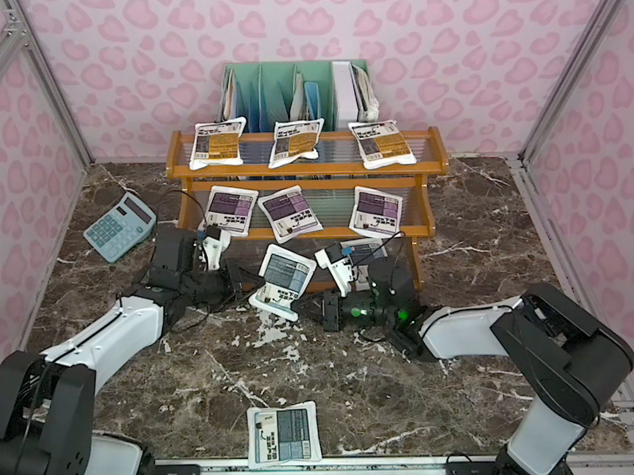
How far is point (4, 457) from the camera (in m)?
0.430
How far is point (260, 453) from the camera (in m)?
0.781
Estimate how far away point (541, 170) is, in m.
1.235
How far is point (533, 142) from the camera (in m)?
1.218
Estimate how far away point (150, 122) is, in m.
1.188
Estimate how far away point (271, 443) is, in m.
0.790
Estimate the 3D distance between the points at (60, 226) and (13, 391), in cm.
78.0
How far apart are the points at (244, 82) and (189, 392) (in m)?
0.679
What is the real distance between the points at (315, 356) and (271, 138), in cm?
42.9
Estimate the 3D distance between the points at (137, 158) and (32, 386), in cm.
86.1
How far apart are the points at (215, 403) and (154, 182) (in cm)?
58.1
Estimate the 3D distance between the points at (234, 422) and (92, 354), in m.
0.417
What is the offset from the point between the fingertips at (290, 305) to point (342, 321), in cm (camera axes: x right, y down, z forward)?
9.0, 1.5, -5.4
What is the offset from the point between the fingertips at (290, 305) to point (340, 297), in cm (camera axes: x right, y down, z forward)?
8.5, -2.7, -5.7
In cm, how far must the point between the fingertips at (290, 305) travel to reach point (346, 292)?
11.2
